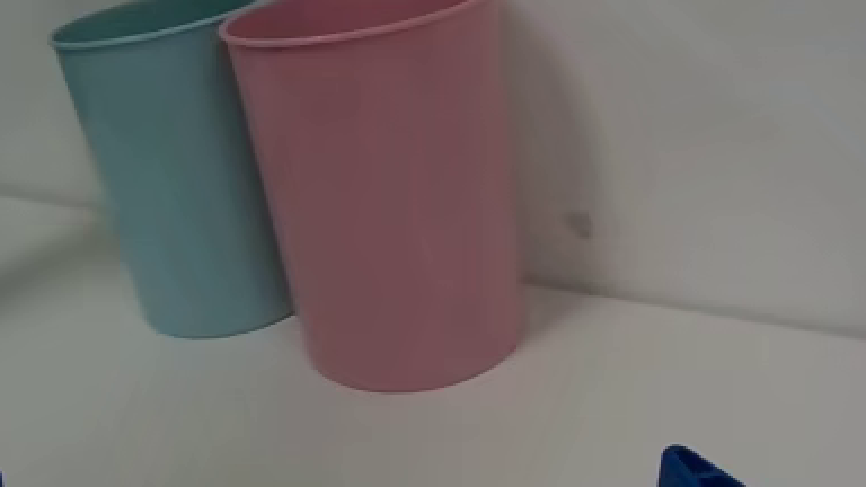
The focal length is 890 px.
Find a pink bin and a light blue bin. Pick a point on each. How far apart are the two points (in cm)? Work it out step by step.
Pink bin: pixel (382, 147), depth ≈ 46.0 cm
Light blue bin: pixel (161, 113), depth ≈ 55.3 cm
Difference across the image ≈ 13.5 cm
Depth difference = 55.3 - 46.0 = 9.3 cm
Total distance = √(difference across the image² + depth difference²) = √(13.5² + 9.3²) = 16.4 cm
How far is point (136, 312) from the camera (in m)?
0.70
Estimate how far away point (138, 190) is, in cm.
58.8
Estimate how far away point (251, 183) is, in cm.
59.2
